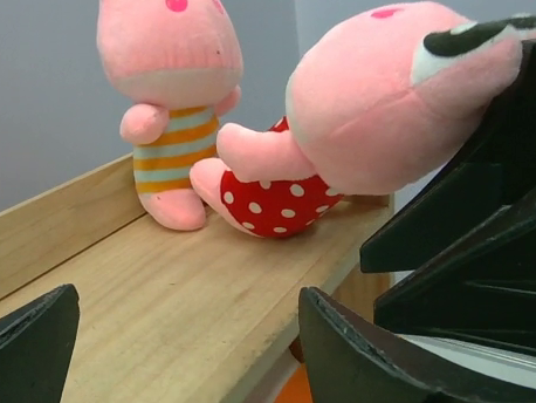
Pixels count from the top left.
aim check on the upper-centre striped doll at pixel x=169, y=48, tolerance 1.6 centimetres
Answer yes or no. no
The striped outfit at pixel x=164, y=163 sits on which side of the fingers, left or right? left
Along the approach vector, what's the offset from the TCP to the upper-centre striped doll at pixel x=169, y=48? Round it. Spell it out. twenty centimetres
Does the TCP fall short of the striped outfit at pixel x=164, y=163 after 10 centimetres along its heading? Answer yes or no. yes
